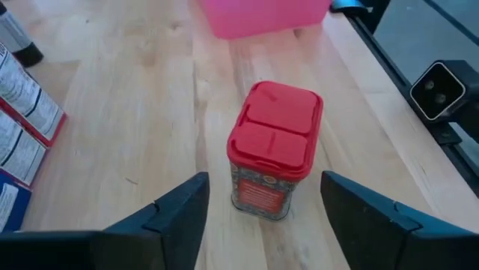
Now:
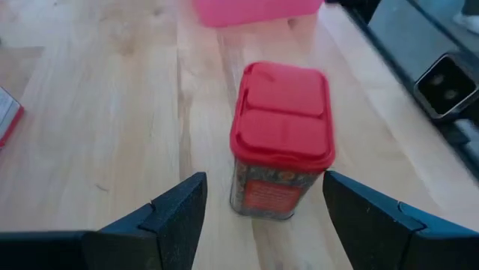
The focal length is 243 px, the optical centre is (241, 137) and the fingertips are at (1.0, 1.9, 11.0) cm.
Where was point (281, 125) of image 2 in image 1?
[270, 137]
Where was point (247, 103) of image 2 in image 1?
[246, 117]
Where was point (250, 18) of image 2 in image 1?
[259, 30]
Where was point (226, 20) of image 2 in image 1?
[237, 32]
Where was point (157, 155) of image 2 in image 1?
[177, 154]
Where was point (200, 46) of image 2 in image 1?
[214, 56]
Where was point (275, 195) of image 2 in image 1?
[263, 195]
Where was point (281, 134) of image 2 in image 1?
[268, 145]
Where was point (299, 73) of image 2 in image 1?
[297, 93]
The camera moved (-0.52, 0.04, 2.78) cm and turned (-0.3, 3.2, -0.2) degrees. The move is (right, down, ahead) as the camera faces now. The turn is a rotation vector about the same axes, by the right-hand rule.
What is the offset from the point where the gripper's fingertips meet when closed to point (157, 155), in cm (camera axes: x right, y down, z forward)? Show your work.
Same point in image 1: (177, 154)
Lens distortion: small
With the camera's turn undone = (177, 154) rotated by (0.3, -3.2, 0.2) degrees = (162, 153)
Parallax in x = 162 - 157 = 5 px, too small to triangulate
Depth by eye ≈ 18.8 cm
Right of the camera = (x - centre x) × depth / focal length = (157 - 241) × 18.8 / 243 = -6.5 cm
Down from the camera = (y - centre y) × depth / focal length = (155 - 137) × 18.8 / 243 = 1.4 cm
From the fingertips = (right, down, depth) - fingertips = (-6.5, 1.4, 18.8) - (1.0, 1.9, 11.0) = (-7.5, -0.5, 7.8) cm
Would closing now pinch that exact spot? no
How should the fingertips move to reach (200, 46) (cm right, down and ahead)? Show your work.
Same point in image 1: (214, 56)
Lens distortion: small
With the camera's turn undone = (214, 56) rotated by (0.3, -3.2, 0.2) degrees = (200, 54)
Parallax in y = 54 - 46 = 8 px, too small to triangulate
Depth by eye ≈ 27.0 cm
Right of the camera = (x - centre x) × depth / focal length = (200 - 241) × 27.0 / 243 = -4.6 cm
Down from the camera = (y - centre y) × depth / focal length = (46 - 137) × 27.0 / 243 = -10.1 cm
From the fingertips = (right, down, depth) - fingertips = (-4.6, -10.1, 27.0) - (1.0, 1.9, 11.0) = (-5.6, -12.0, 16.0) cm
Would closing now pinch that exact spot? no
